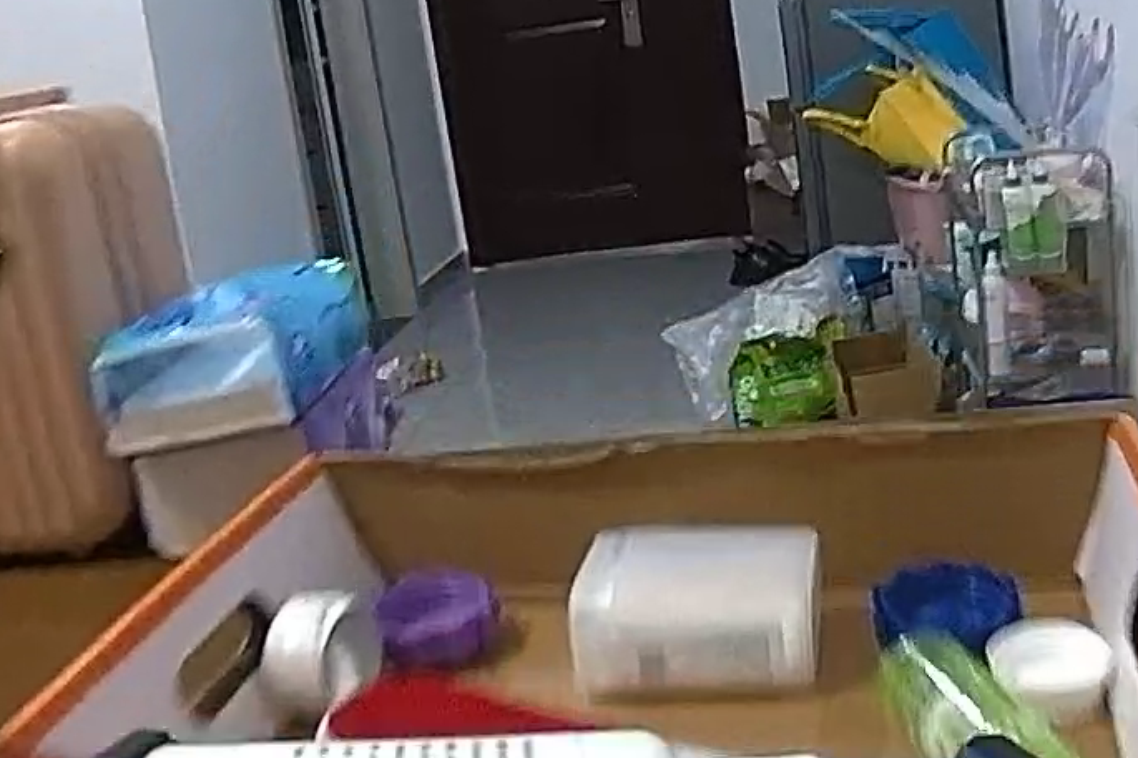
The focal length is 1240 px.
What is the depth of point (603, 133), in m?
4.798
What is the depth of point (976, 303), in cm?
211.7
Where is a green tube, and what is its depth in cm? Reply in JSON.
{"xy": [969, 697], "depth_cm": 34.7}
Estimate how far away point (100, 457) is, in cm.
60.3
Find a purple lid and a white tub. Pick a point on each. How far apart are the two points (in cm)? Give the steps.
Purple lid: at (441, 614), depth ≈ 46.9 cm
White tub: at (698, 609), depth ≈ 41.3 cm
Gap across the image ≈ 9.3 cm
Depth gap = 46.9 - 41.3 = 5.6 cm
Distance = sqrt(gap across the image^2 + depth gap^2) = sqrt(9.3^2 + 5.6^2) = 10.9 cm
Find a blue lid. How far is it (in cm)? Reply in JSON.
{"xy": [947, 600], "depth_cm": 42.2}
